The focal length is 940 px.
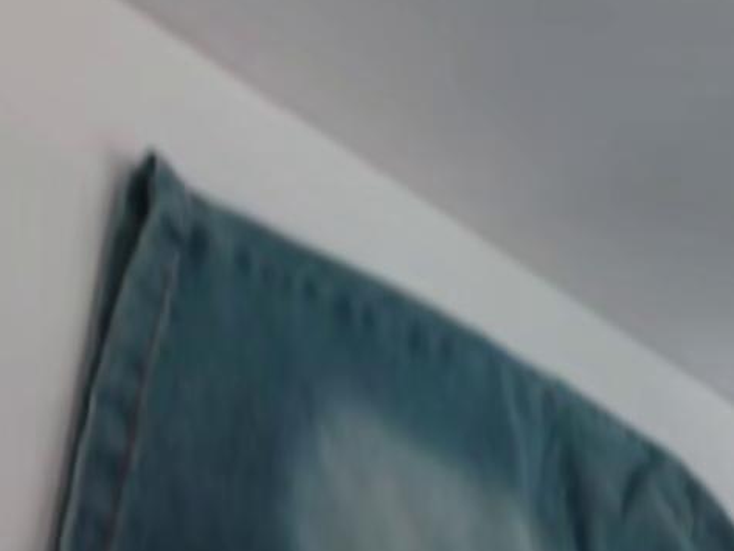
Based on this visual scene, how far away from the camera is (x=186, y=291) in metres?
0.314

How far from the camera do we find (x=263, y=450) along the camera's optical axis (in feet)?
1.018

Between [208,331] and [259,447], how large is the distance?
42 millimetres

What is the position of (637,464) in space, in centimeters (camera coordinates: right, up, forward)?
(14.7, -10.3, 52.0)

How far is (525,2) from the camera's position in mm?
370

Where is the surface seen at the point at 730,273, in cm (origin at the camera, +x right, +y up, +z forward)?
(21.6, 0.1, 56.6)

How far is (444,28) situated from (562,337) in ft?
0.719

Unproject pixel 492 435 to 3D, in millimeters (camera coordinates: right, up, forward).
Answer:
(56, -71, 425)

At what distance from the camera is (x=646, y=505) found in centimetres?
50.2

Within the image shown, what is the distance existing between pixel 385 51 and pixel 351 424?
0.155m

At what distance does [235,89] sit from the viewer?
0.393 meters

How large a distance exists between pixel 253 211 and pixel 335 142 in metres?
0.086

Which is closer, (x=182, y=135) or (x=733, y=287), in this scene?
(x=182, y=135)

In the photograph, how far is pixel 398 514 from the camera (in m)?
0.351

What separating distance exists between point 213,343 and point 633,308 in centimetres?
35.5

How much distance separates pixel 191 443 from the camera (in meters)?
0.288

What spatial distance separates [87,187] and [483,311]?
0.751ft

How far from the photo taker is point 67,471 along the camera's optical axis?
0.838 ft

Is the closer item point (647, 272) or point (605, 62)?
point (605, 62)

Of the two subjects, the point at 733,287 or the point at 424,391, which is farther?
the point at 733,287

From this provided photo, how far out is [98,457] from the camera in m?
0.261
